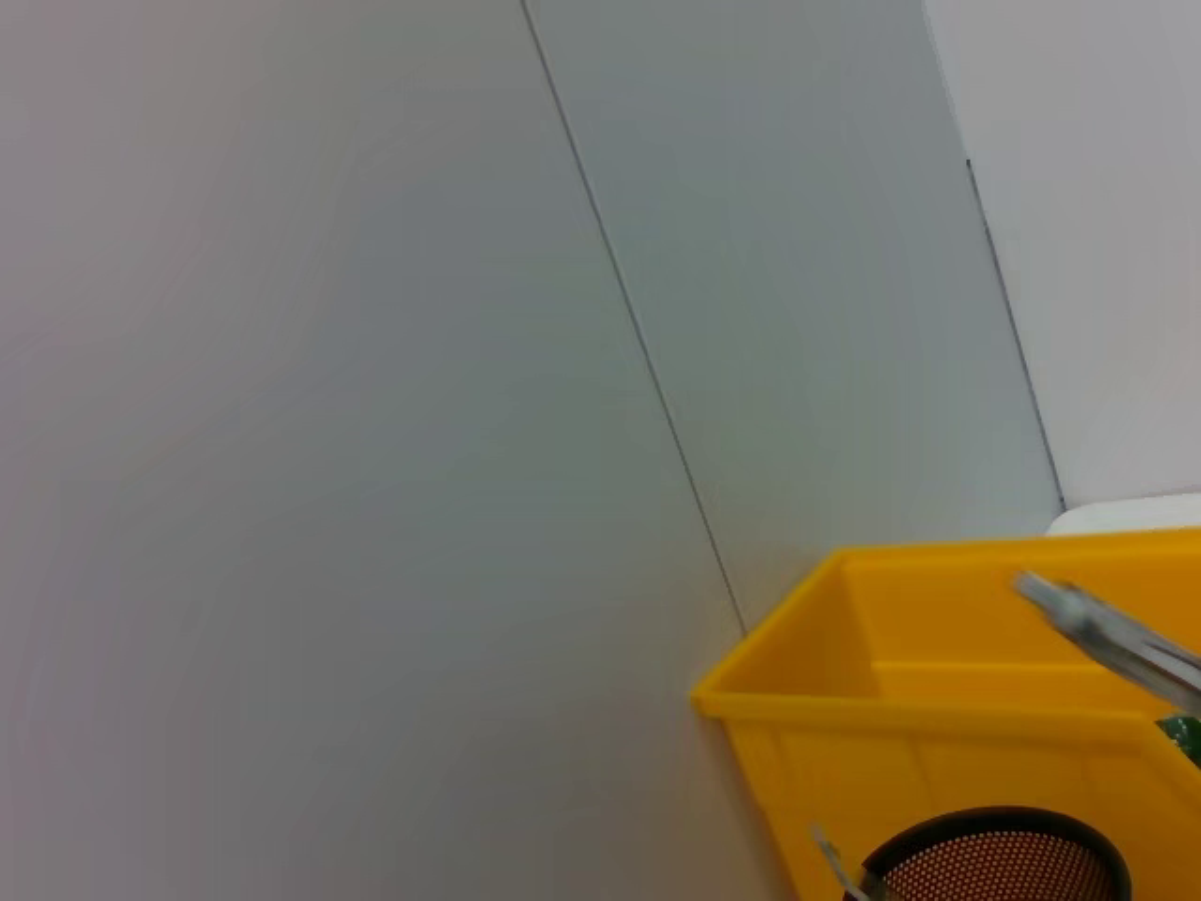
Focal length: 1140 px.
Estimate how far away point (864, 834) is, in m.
0.460
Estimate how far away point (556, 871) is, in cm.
41.3
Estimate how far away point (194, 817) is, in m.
0.314
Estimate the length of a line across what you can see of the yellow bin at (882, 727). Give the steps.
Physical span ~ 19.8 cm
Edges: (704, 715), (1166, 715)
Span in pixels = 1166 - 704 = 462 px
